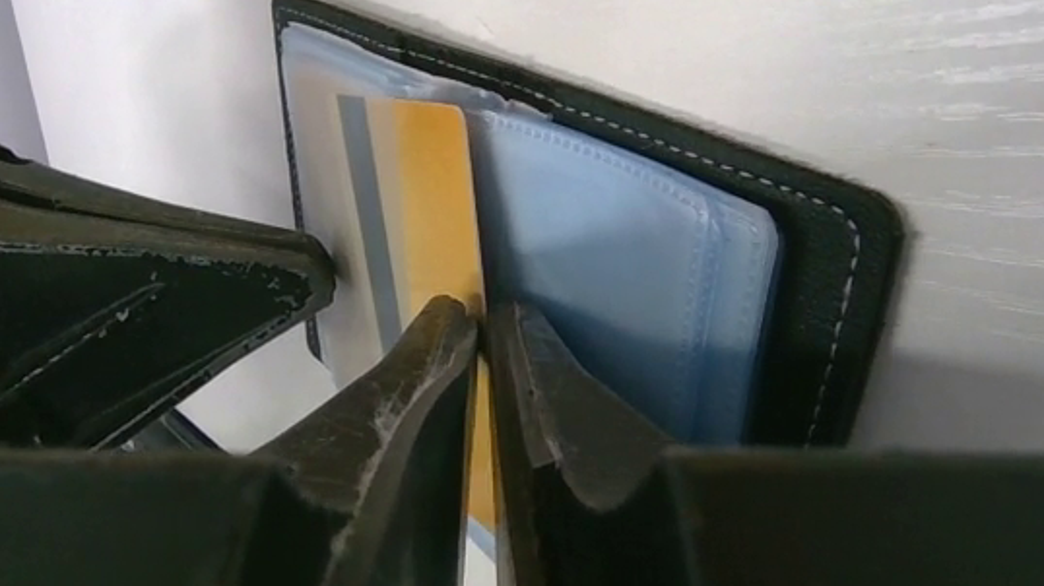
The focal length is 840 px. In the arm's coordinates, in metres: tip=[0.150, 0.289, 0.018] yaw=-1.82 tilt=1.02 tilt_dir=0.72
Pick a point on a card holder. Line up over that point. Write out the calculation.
Card holder: pixel (769, 208)
Going straight down, the gripper lands at: (483, 322)
Offset right in the image ≈ 0.049 m
Offset up in the image ≈ 0.035 m
Image right, in the arm's axes = (cos(yaw), sin(yaw)) = (cos(-1.82), sin(-1.82)) = (-0.247, -0.969)
Image up, in the arm's axes = (-sin(yaw), cos(yaw)) = (0.969, -0.247)
Move = offset right × image right + offset up × image up = 0.049 × (-0.247, -0.969) + 0.035 × (0.969, -0.247) = (0.022, -0.056) m
Goal = tip + move = (0.150, 0.289) + (0.022, -0.056) = (0.172, 0.233) m
Length of the move = √(0.022² + (-0.056)²) = 0.060 m
Already lined up (within 0.02 m)? 0.060 ≥ 0.02, so no
